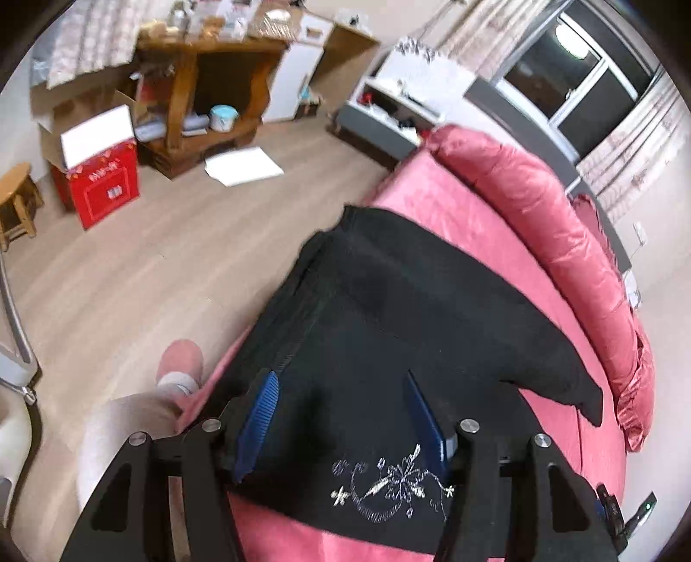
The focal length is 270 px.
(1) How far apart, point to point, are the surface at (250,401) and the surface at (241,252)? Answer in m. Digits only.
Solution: 0.772
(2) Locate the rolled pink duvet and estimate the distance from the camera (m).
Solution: (539,225), 0.528 m
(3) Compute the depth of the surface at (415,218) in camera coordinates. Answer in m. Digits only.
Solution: 0.398
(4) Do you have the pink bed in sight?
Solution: yes
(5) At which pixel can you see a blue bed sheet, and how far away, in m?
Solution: blue bed sheet not found
